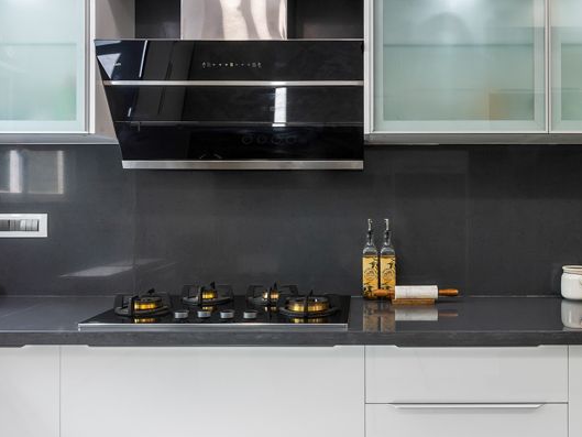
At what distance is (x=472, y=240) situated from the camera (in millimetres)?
2151

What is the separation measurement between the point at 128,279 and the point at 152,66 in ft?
2.79

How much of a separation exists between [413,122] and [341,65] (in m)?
0.30

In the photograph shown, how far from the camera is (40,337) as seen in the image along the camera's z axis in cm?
170

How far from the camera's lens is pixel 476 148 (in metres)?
2.14

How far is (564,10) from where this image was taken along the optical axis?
1761 mm

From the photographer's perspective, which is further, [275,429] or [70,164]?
[70,164]

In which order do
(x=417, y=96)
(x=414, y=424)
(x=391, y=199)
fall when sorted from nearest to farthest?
(x=414, y=424) → (x=417, y=96) → (x=391, y=199)

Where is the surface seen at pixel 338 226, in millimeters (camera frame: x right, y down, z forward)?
(191, 29, 2227)

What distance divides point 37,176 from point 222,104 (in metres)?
0.86

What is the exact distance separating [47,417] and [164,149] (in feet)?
3.10

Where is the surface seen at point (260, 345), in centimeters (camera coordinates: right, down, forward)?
(-8, 35, 161)

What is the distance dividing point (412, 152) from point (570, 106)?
613 millimetres

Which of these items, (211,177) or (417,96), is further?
(211,177)

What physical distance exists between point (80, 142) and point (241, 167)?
624 mm

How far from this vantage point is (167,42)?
6.27 feet

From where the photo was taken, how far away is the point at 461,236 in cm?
216

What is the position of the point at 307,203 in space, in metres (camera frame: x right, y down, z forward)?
(0.07, -0.06, 2.24)

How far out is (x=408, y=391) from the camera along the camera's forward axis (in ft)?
5.16

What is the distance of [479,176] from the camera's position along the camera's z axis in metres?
2.14

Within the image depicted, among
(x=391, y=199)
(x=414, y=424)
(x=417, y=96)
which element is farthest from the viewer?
(x=391, y=199)

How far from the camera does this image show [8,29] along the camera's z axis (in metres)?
2.02

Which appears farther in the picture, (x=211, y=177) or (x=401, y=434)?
(x=211, y=177)
